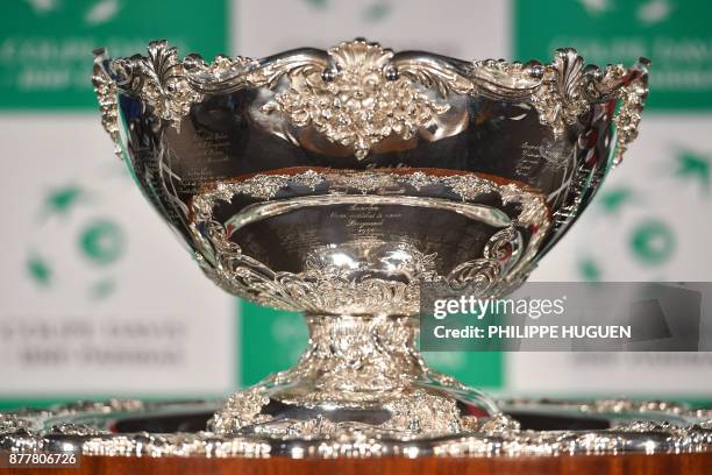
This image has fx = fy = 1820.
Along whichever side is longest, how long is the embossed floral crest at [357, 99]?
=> 0.14 m
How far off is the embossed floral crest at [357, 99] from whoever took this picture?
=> 1.43 m
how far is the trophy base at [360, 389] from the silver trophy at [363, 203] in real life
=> 0.19 m
